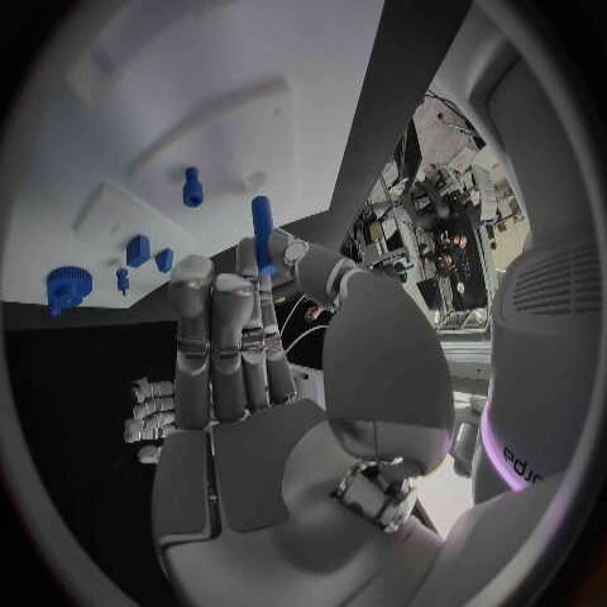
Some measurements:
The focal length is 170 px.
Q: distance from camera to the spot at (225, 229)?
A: ~0.174 meters.
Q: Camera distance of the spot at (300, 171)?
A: ~0.135 meters.
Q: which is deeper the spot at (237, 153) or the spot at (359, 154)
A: The spot at (359, 154).
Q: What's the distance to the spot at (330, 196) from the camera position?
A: ~0.194 meters.
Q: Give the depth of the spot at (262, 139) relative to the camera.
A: ~0.091 meters.
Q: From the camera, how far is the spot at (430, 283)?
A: ~2.378 meters.
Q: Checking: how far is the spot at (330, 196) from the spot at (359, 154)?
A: ~0.061 meters.
